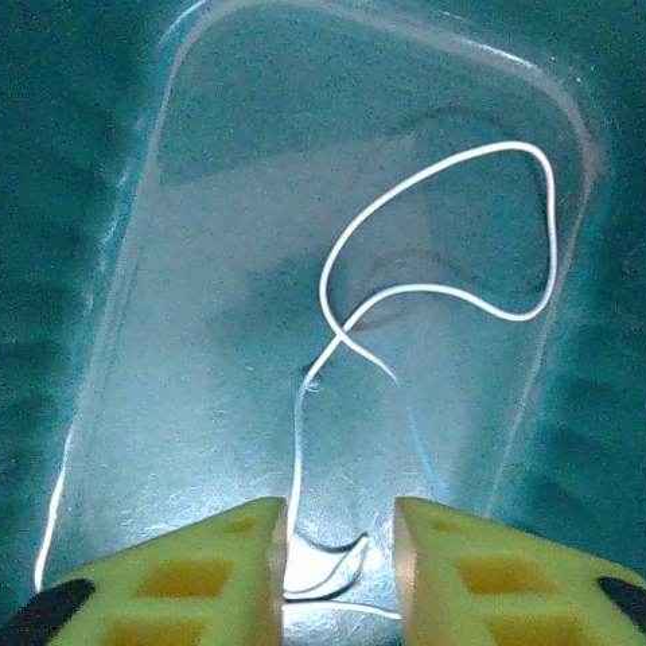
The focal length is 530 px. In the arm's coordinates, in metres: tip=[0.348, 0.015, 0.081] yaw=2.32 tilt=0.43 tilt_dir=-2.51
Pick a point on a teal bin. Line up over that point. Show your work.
Teal bin: at (135, 178)
Spot straight below the gripper: (328, 438)
Gap right in the image ≈ -0.053 m
Gap up in the image ≈ 0.075 m
Image right, in the arm's axes = (cos(yaw), sin(yaw)) = (cos(2.32), sin(2.32)) = (-0.681, 0.732)
Image up, in the arm's axes = (-sin(yaw), cos(yaw)) = (-0.732, -0.681)
Move = gap right · image right + gap up · image up = -0.053 · (-0.681, 0.732) + 0.075 · (-0.732, -0.681) = (-0.019, -0.090) m
New position = tip + move = (0.348, 0.015) + (-0.019, -0.090) = (0.329, -0.075) m
Length of the move = √((-0.019)² + (-0.090)²) = 0.092 m
Lined up already (within 0.02 m)? 0.092 ≥ 0.02, so no
